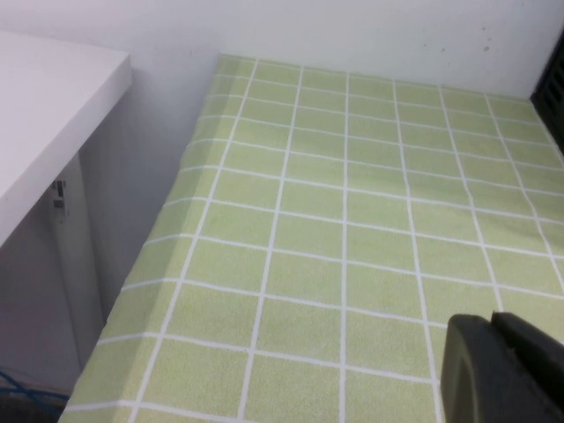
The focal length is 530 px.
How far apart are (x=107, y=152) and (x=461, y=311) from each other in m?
0.49

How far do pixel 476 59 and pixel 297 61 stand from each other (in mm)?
186

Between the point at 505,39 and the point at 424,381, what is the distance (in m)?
0.40

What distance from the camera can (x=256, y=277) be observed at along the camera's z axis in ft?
1.06

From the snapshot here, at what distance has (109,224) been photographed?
2.446 feet

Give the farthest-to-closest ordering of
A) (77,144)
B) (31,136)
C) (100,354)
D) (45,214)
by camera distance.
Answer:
(45,214)
(77,144)
(31,136)
(100,354)

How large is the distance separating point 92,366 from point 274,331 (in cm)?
9.4

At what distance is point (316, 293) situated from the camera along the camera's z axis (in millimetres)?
320

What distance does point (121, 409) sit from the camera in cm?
24.8

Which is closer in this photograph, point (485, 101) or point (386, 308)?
point (386, 308)

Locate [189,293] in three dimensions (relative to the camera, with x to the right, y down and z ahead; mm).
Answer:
(-54, 44, 307)

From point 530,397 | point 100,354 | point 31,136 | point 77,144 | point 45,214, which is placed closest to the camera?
point 530,397

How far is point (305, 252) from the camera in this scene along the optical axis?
0.35 meters

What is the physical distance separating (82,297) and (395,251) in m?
0.48

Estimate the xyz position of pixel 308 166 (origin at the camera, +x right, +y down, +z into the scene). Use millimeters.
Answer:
(20, -40, 427)

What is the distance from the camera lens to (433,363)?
291 mm

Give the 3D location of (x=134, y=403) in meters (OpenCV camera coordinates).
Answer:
(-0.069, 0.087, 0.251)

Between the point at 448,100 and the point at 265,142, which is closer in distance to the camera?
the point at 265,142

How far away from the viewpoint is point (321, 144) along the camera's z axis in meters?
0.46

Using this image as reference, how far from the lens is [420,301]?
32.5 centimetres

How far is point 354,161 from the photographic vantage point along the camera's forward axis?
1.451ft

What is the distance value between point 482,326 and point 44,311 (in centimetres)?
78.0
